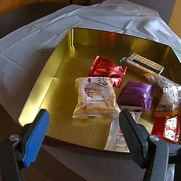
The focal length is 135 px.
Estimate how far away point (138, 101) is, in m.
0.207
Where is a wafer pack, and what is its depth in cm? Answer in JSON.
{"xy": [143, 63], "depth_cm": 28.6}
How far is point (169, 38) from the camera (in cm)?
43.9
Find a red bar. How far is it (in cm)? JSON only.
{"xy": [167, 129], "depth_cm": 17.2}
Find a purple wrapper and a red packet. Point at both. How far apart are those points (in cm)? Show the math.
Purple wrapper: pixel (135, 94), depth ~ 21.0 cm
Red packet: pixel (107, 71), depth ~ 26.2 cm
Difference across the image ~ 5.7 cm
Depth difference = 26.2 - 21.0 = 5.2 cm
Straight-line distance = sqrt(difference across the image**2 + depth difference**2) = sqrt(5.7**2 + 5.2**2) = 7.7 cm
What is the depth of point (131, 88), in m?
0.221
